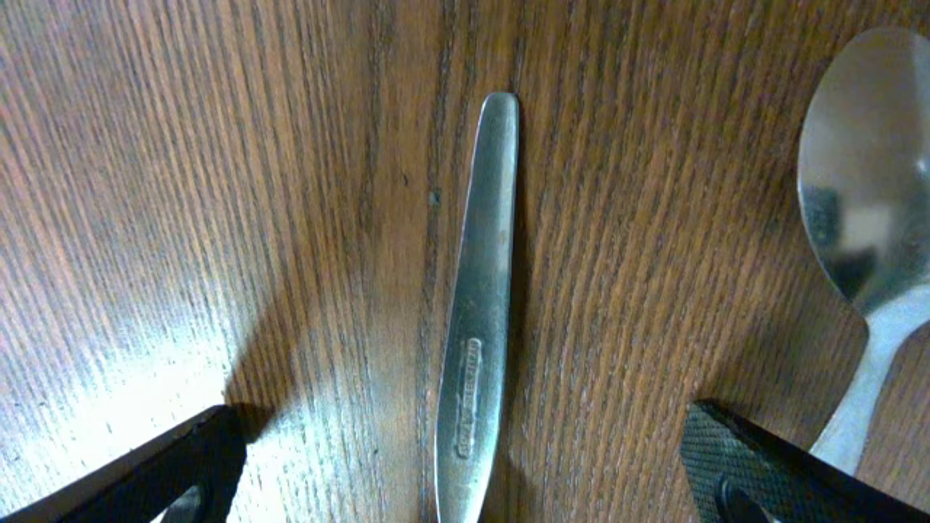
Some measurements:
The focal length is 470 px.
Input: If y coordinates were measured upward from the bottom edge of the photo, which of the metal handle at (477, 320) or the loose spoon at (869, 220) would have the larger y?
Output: The loose spoon
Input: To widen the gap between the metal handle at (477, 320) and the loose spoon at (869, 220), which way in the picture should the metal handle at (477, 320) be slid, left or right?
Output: Left
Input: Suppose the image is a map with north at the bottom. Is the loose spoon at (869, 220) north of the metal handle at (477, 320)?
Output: No
